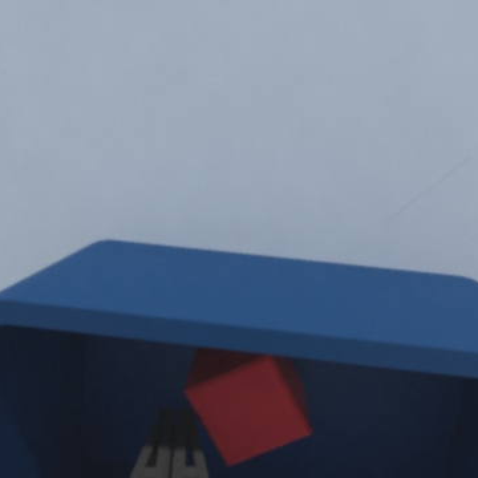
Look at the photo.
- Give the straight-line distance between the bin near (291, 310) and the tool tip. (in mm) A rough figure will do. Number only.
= 56
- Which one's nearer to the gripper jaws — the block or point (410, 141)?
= block
